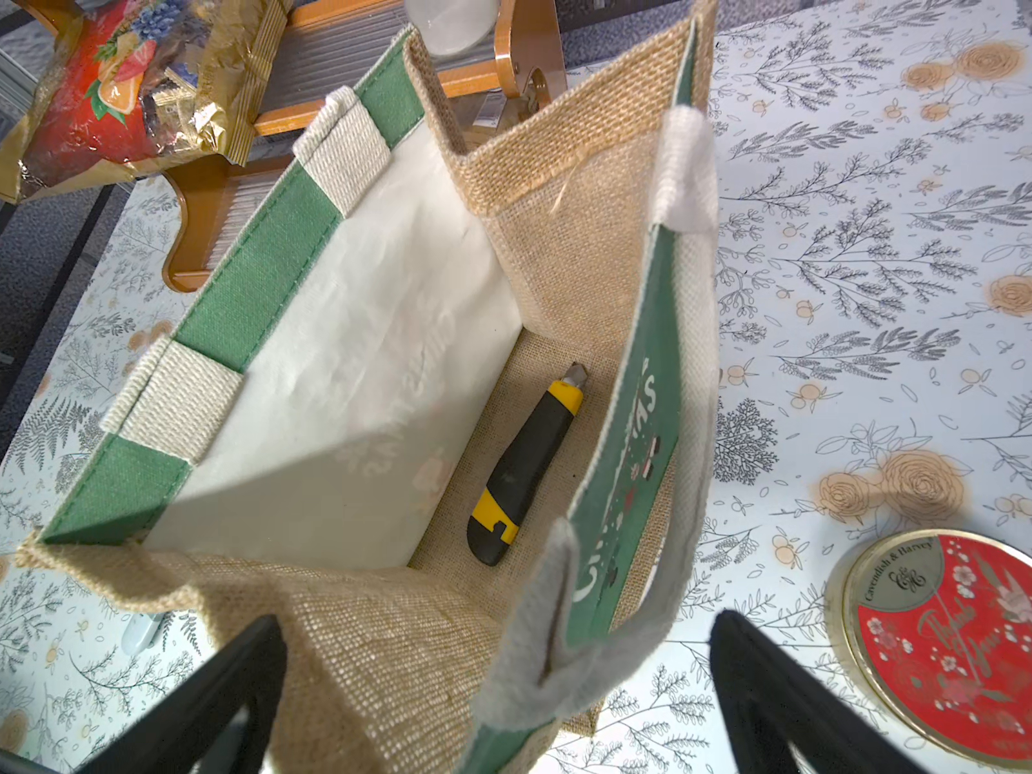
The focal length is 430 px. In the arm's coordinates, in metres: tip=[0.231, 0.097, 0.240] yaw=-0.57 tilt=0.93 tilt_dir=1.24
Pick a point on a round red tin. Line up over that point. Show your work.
Round red tin: at (971, 643)
Where the gripper would land: (495, 637)
Gap right in the image ~ 0.184 m
Gap up in the image ~ -0.009 m
Image right, in the arm's axes = (cos(yaw), sin(yaw)) = (cos(-0.57), sin(-0.57)) = (0.842, -0.540)
Image up, in the arm's axes = (-sin(yaw), cos(yaw)) = (0.540, 0.842)
Move = gap right * image right + gap up * image up = 0.184 * (0.842, -0.540) + (-0.009) * (0.540, 0.842) = (0.150, -0.107) m
Target = tip + move = (0.231, 0.097) + (0.150, -0.107) = (0.381, -0.010) m
Length of the move = sqrt(0.150**2 + (-0.107)**2) = 0.184 m
Lined up before the move (within 0.02 m)? 0.184 >= 0.02, so no
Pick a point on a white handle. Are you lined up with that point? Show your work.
White handle: at (542, 636)
Where the gripper would land: (495, 637)
Gap right in the image ~ 0.012 m
Gap up in the image ~ 0.000 m
Image right, in the arm's axes = (cos(yaw), sin(yaw)) = (cos(-0.57), sin(-0.57)) = (0.842, -0.540)
Image up, in the arm's axes = (-sin(yaw), cos(yaw)) = (0.540, 0.842)
Move = gap right * image right + gap up * image up = 0.012 * (0.842, -0.540) + 0.000 * (0.540, 0.842) = (0.010, -0.006) m
Target = tip + move = (0.231, 0.097) + (0.010, -0.006) = (0.241, 0.091) m
Length of the move = sqrt(0.010**2 + (-0.006)**2) = 0.012 m
Lined up (within 0.02 m)? 0.012 < 0.02, so yes
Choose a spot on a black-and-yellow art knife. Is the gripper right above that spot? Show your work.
Black-and-yellow art knife: at (526, 462)
Where the gripper would land: (495, 637)
Gap right in the image ~ -0.045 m (measured in the arm's xy plane; from this camera angle, the point appears right of the landing spot)
Gap up in the image ~ 0.101 m
Image right, in the arm's axes = (cos(yaw), sin(yaw)) = (cos(-0.57), sin(-0.57)) = (0.842, -0.540)
Image up, in the arm's axes = (-sin(yaw), cos(yaw)) = (0.540, 0.842)
Move = gap right * image right + gap up * image up = -0.045 * (0.842, -0.540) + 0.101 * (0.540, 0.842) = (0.017, 0.109) m
Target = tip + move = (0.231, 0.097) + (0.017, 0.109) = (0.248, 0.206) m
Length of the move = sqrt(0.017**2 + 0.109**2) = 0.110 m
Lined up (within 0.02 m)? 0.110 >= 0.02, so no
